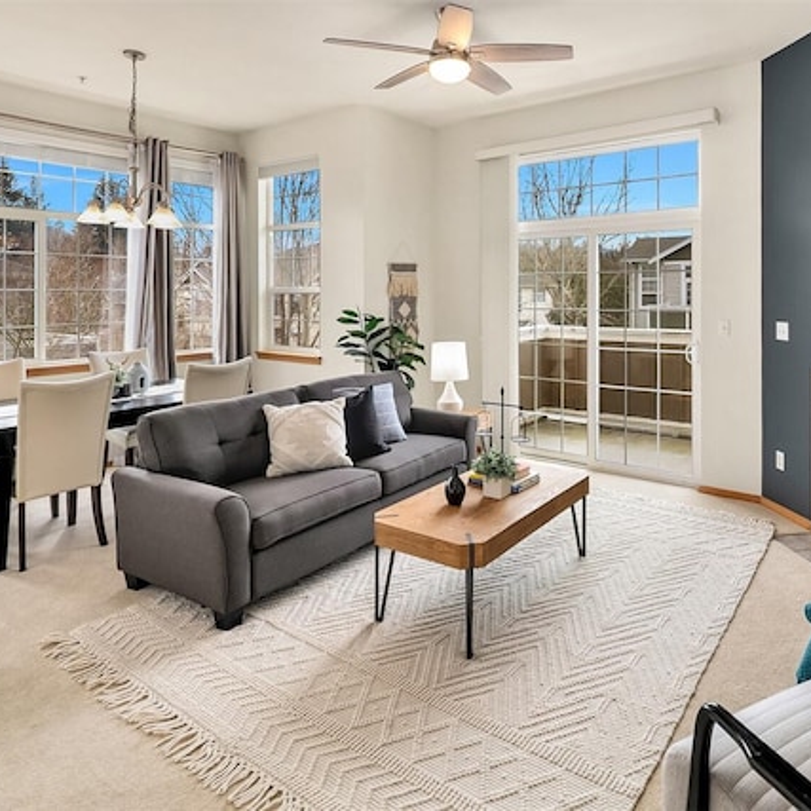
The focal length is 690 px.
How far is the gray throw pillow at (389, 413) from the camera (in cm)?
439.1
